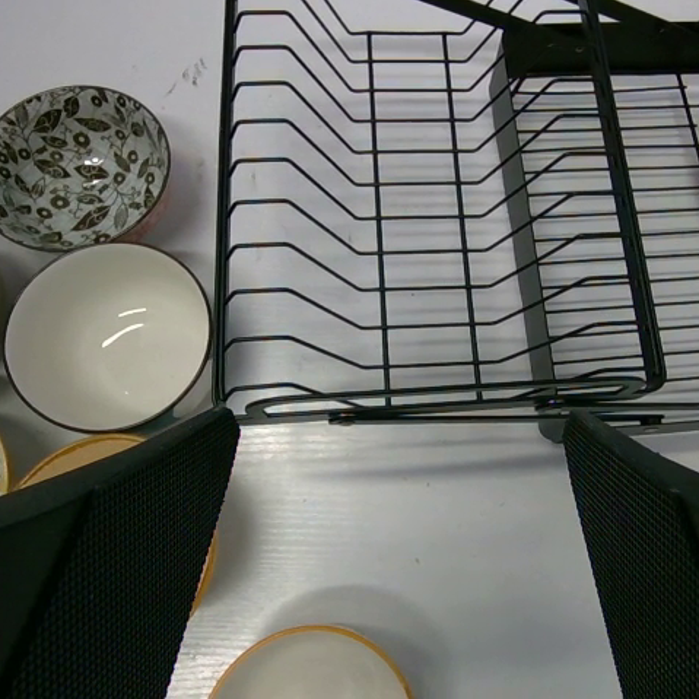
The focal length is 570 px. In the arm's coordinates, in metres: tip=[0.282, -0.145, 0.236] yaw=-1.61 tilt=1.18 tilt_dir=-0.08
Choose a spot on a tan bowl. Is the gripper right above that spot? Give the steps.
Tan bowl: at (78, 451)
Where the gripper would land: (379, 483)
Error right in the image ≈ -0.163 m
Error up in the image ≈ 0.009 m
Image right, in the arm's axes = (cos(yaw), sin(yaw)) = (cos(-1.61), sin(-1.61)) = (-0.039, -0.999)
Image up, in the arm's axes = (-sin(yaw), cos(yaw)) = (0.999, -0.039)
Move = error right * image right + error up * image up = -0.163 * (-0.039, -0.999) + 0.009 * (0.999, -0.039) = (0.015, 0.162) m
New position = tip + move = (0.282, -0.145) + (0.015, 0.162) = (0.297, 0.017) m
Length of the move = sqrt(0.015^2 + 0.162^2) = 0.163 m
Lined up (within 0.02 m)? 0.163 >= 0.02, so no
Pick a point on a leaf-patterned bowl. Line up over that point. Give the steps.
Leaf-patterned bowl: at (70, 167)
Where the gripper would land: (379, 483)
Error right in the image ≈ -0.223 m
Error up in the image ≈ 0.207 m
Image right, in the arm's axes = (cos(yaw), sin(yaw)) = (cos(-1.61), sin(-1.61)) = (-0.039, -0.999)
Image up, in the arm's axes = (-sin(yaw), cos(yaw)) = (0.999, -0.039)
Move = error right * image right + error up * image up = -0.223 * (-0.039, -0.999) + 0.207 * (0.999, -0.039) = (0.215, 0.215) m
New position = tip + move = (0.282, -0.145) + (0.215, 0.215) = (0.497, 0.070) m
Length of the move = sqrt(0.215^2 + 0.215^2) = 0.304 m
Lined up before moving (within 0.02 m)? 0.304 >= 0.02, so no
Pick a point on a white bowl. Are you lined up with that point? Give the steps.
White bowl: at (107, 337)
Where the gripper would land: (379, 483)
Error right in the image ≈ -0.177 m
Error up in the image ≈ 0.085 m
Image right, in the arm's axes = (cos(yaw), sin(yaw)) = (cos(-1.61), sin(-1.61)) = (-0.039, -0.999)
Image up, in the arm's axes = (-sin(yaw), cos(yaw)) = (0.999, -0.039)
Move = error right * image right + error up * image up = -0.177 * (-0.039, -0.999) + 0.085 * (0.999, -0.039) = (0.092, 0.174) m
New position = tip + move = (0.282, -0.145) + (0.092, 0.174) = (0.374, 0.029) m
Length of the move = sqrt(0.092^2 + 0.174^2) = 0.197 m
Lined up (within 0.02 m)? 0.197 >= 0.02, so no
